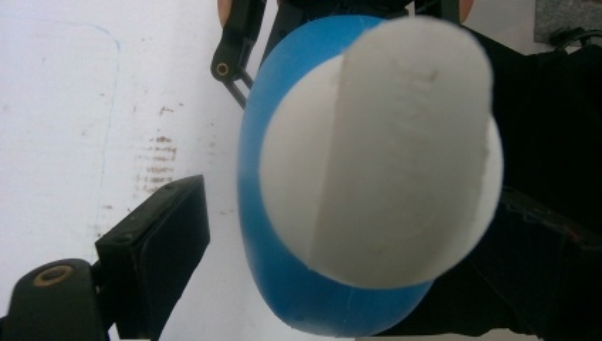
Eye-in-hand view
the surface at (483, 30) camera range: 106.3 centimeters.
the surface at (165, 154) camera range: 34.2 centimeters.
the surface at (257, 324) camera range: 34.0 centimeters.
the surface at (108, 138) camera range: 34.0 centimeters.
the surface at (575, 168) camera range: 34.5 centimeters.
the surface at (543, 267) camera range: 7.6 centimeters.
